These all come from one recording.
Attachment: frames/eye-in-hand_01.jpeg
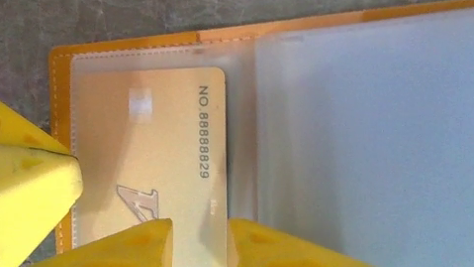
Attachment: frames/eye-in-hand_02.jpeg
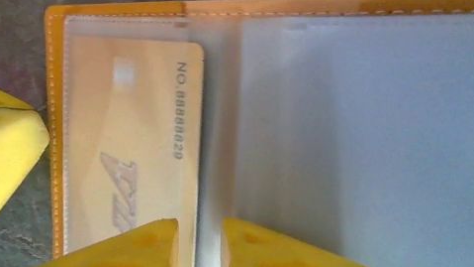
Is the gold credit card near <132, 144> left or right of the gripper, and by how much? left 2cm
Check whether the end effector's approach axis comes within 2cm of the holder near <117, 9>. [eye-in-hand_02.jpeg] no
